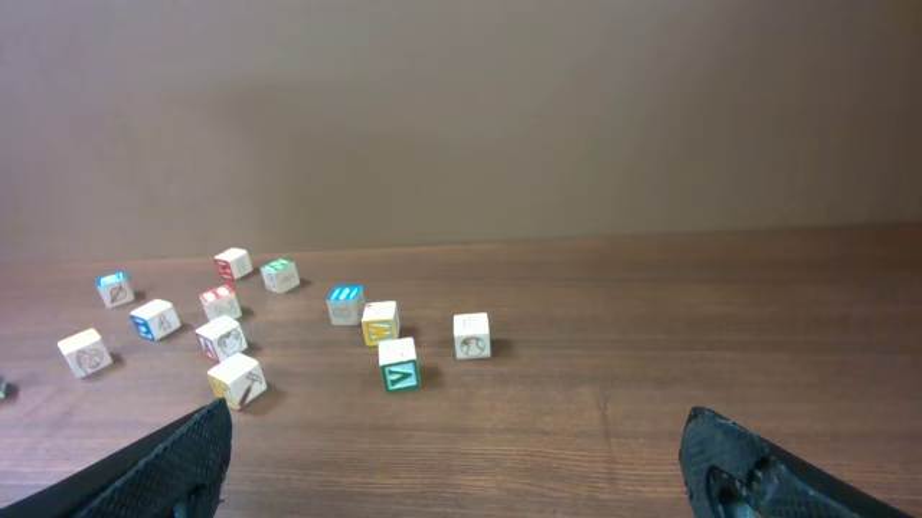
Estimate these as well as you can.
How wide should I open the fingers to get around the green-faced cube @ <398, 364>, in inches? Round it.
About 1 in.
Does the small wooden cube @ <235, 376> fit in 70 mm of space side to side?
yes
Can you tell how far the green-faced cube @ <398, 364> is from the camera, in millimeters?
Depth: 369 mm.
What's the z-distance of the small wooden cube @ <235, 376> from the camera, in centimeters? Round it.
The depth is 37 cm.
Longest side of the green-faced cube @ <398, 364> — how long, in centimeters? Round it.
4 cm end to end.
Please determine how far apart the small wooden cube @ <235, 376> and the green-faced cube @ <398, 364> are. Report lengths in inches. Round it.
About 5 in.
